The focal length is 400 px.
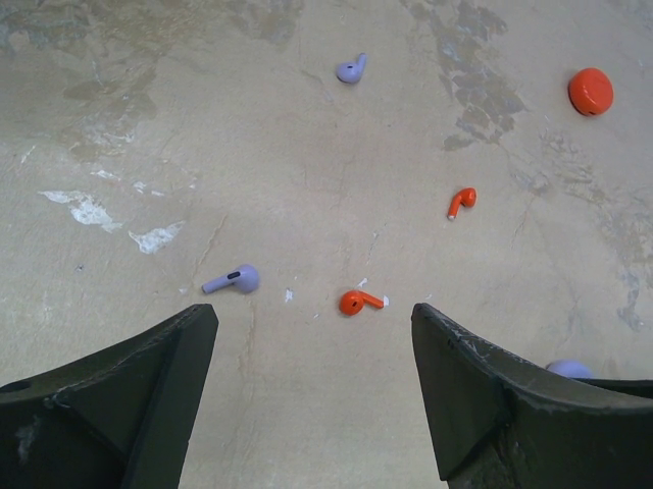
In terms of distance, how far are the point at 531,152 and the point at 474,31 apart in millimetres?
126

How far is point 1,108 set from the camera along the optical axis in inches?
8.41

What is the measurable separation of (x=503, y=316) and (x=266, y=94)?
25.0 cm

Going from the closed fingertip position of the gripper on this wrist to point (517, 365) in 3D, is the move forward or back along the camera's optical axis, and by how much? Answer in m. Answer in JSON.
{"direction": "back", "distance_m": 0.059}

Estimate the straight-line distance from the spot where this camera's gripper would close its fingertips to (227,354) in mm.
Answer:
109

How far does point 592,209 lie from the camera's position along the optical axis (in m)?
0.388

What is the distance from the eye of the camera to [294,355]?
25.0cm

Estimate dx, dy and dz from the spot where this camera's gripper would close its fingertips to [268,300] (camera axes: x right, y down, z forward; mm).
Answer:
(-31, 8, 102)

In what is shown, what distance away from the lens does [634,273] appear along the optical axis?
395mm

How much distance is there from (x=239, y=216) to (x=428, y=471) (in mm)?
214

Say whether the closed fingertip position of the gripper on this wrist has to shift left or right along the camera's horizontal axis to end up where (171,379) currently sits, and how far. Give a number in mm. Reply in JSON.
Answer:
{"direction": "left", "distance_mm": 35}

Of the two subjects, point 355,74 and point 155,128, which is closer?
point 155,128

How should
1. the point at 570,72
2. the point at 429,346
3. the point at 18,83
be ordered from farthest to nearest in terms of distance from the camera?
the point at 570,72 → the point at 18,83 → the point at 429,346

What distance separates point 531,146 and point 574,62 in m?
0.139

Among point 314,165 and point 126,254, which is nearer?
point 126,254

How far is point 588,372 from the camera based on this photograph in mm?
331

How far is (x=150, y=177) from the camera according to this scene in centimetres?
23.6

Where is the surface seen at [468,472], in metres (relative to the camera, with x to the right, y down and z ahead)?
(0.031, 0.051, 0.090)

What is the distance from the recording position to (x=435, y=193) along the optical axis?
316mm

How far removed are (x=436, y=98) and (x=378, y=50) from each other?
6.3 cm

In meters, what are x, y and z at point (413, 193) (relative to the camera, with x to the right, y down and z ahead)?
(0.064, -0.043, 0.308)

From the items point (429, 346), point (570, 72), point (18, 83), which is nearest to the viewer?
point (429, 346)

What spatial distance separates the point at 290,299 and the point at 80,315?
0.117 meters

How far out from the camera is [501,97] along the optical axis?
0.368 metres

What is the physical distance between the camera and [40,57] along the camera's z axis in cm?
22.6

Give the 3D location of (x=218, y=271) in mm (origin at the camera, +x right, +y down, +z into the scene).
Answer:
(-69, 14, 242)

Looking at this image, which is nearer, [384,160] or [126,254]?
[126,254]
